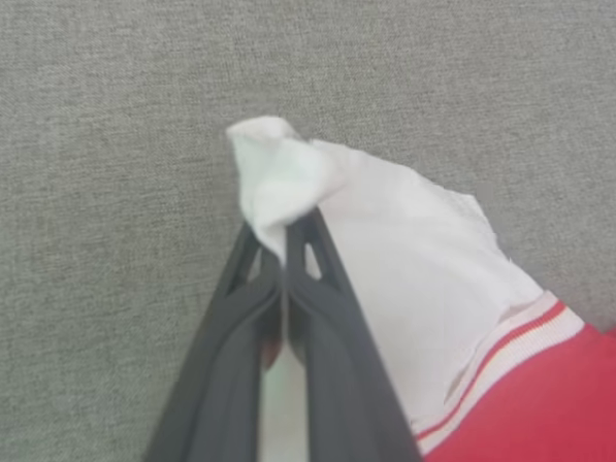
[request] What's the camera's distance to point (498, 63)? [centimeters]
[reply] 22.1cm
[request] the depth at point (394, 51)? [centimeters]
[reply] 21.1cm
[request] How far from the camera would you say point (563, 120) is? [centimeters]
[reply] 22.3cm
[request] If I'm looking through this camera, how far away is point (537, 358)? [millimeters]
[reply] 196mm
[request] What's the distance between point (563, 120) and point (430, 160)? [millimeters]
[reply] 71mm
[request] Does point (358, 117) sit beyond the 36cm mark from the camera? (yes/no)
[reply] no
